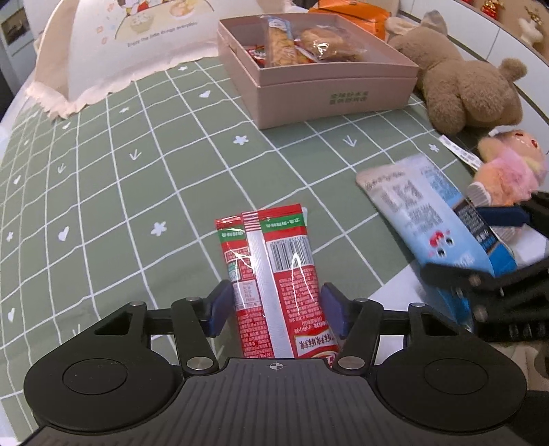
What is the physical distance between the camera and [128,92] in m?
0.287

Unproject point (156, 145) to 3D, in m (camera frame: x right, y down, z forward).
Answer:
(-0.120, -0.082, 0.232)

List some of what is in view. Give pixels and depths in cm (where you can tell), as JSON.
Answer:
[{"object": "cream mesh food cover", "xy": [120, 45]}, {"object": "red snack packet", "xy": [271, 268], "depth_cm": 15.5}, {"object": "pink open box", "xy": [329, 93], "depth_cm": 22.8}]

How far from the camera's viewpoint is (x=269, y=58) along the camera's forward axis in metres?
0.250

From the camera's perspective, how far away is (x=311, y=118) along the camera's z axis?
251mm

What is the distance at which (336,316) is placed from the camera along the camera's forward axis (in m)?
0.112

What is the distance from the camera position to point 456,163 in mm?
238

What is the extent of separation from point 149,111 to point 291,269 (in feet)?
0.834

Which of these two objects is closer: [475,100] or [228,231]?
[228,231]

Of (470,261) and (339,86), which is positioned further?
(339,86)

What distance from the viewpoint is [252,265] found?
155mm

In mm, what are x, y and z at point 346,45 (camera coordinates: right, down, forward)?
(101, -257, 287)

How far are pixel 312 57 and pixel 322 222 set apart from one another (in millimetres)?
252

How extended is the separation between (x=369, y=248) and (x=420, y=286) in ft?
0.170

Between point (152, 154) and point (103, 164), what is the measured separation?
6.1cm

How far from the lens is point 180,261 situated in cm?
17.6

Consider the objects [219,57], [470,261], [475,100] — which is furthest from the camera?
[219,57]

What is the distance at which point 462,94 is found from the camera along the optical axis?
208 millimetres
